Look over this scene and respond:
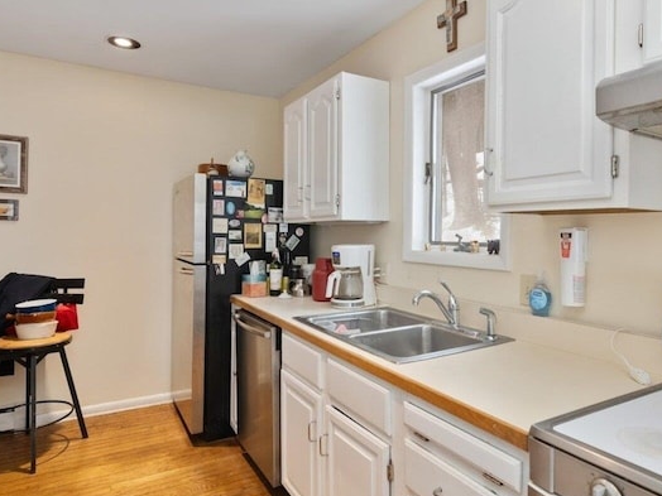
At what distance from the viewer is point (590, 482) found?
0.75 metres

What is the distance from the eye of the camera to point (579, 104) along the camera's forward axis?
3.61ft

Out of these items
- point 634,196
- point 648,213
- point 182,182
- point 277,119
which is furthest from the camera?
point 277,119

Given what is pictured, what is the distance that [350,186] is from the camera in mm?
2267

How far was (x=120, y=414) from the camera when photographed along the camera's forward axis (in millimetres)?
3121

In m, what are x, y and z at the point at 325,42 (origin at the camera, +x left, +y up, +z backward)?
(0.03, 1.22, -2.61)

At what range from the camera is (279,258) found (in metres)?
2.94

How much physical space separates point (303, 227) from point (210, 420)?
135 centimetres

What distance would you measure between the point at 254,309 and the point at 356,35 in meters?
1.63

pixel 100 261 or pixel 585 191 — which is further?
pixel 100 261

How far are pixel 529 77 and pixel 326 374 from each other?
1.19 m

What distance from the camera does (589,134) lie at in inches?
42.5

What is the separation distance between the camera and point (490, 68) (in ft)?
4.48

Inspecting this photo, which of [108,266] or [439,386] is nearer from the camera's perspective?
[439,386]

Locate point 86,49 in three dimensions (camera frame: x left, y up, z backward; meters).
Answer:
(1.49, 1.22, -2.77)

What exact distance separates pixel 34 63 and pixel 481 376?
325 cm

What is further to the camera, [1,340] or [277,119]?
[277,119]

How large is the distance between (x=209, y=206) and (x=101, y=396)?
5.25 ft

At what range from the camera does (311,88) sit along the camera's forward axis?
3.22m

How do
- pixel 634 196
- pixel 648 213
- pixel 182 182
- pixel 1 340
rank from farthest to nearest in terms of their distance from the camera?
pixel 182 182, pixel 1 340, pixel 648 213, pixel 634 196

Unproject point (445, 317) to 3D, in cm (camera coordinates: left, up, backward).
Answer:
(-49, -29, -186)

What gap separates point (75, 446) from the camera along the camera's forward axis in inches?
106

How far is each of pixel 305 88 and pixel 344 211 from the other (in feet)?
4.87
